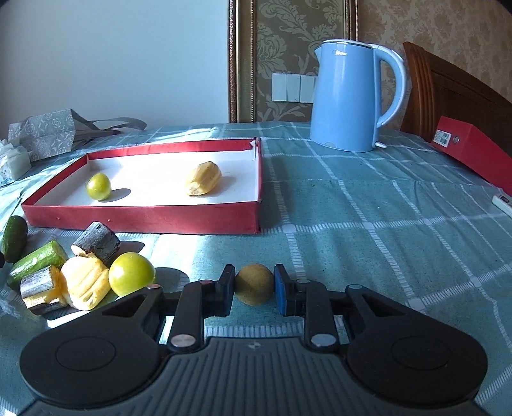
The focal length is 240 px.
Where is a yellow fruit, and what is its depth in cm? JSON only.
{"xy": [203, 178], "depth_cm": 27.1}
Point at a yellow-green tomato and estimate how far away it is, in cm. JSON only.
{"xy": [132, 272], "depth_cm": 14.5}
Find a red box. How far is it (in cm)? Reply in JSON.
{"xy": [148, 172], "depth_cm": 33.5}
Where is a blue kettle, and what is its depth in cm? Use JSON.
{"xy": [347, 117], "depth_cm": 42.3}
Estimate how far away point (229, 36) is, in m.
0.554
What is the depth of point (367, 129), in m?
0.430
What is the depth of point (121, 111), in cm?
70.1
